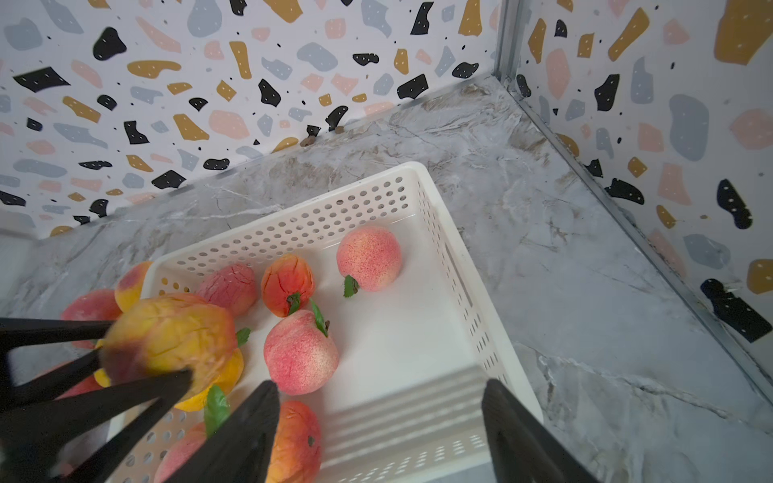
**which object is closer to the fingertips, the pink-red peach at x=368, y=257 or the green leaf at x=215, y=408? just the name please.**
pink-red peach

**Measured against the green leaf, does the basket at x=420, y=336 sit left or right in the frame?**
right

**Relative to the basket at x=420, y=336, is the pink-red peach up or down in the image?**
up

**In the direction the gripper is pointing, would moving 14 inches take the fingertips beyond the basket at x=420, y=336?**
yep

